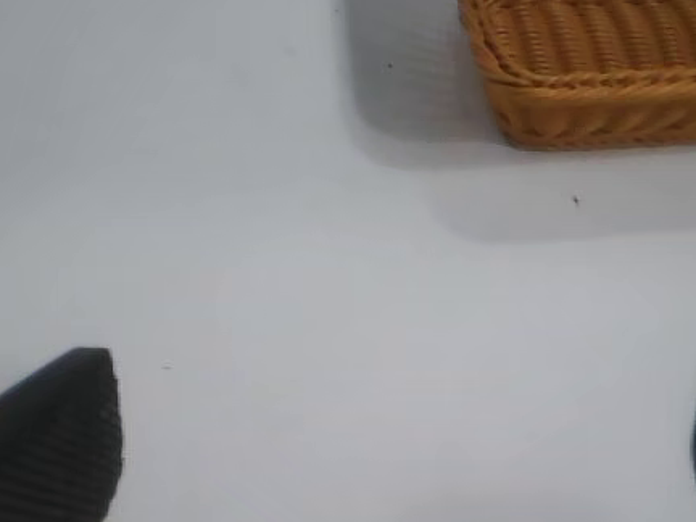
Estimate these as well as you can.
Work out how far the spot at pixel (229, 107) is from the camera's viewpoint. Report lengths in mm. 443 millimetres
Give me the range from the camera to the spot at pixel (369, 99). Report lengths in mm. 450 millimetres
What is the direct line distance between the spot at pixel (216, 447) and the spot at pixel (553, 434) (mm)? 137 millimetres
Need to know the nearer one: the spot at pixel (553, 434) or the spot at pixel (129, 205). the spot at pixel (553, 434)
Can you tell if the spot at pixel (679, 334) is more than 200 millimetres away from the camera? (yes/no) yes
